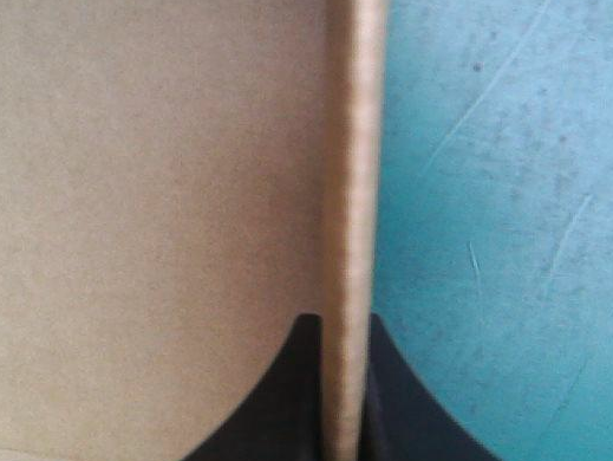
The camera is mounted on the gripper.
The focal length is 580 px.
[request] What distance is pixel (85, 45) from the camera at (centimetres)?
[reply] 16
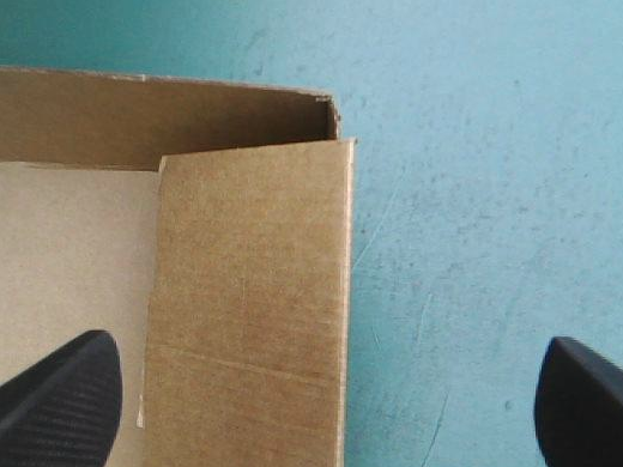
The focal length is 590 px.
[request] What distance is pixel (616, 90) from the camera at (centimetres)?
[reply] 33
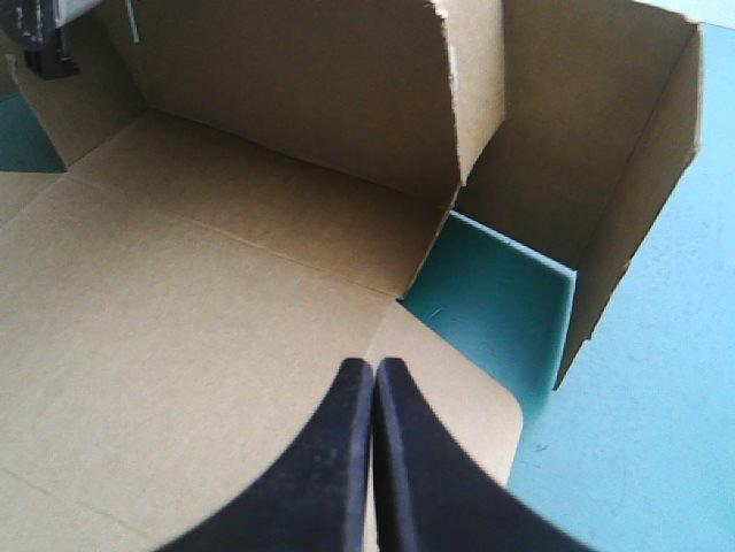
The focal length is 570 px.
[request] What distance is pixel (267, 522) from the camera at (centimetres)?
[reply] 6
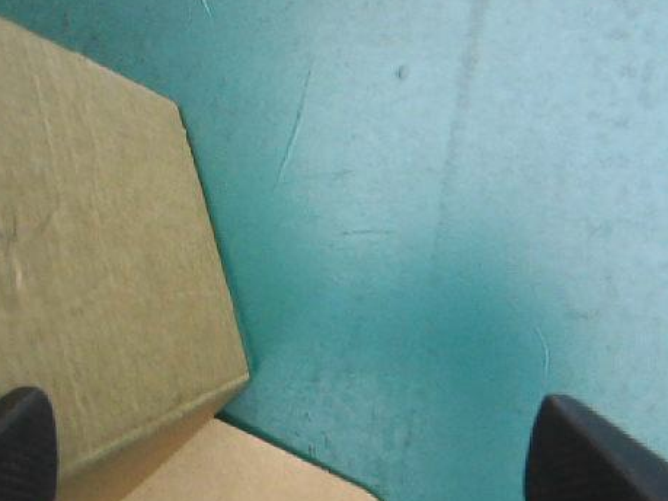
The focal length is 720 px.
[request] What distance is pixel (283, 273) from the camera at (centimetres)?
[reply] 25
